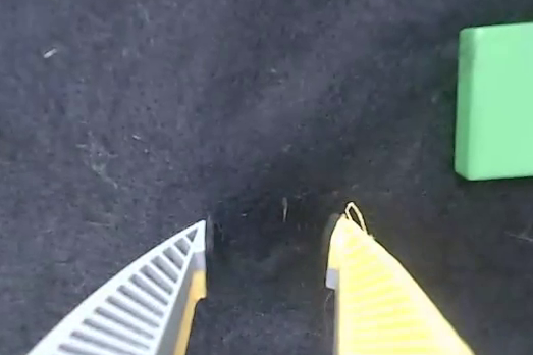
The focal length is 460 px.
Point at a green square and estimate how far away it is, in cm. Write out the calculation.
Position in the image: (515, 81)
Edge pixels: (513, 24), (513, 176)
Size in pixels = 176 - 24 = 152 px
Actual size ~ 3.5 cm
Distance from the camera = focal length * actual size / size in pixels = 460 * 3.5 / 152 = 10.6 cm
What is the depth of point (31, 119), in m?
0.119
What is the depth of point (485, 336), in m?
0.131
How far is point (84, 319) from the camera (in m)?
0.088
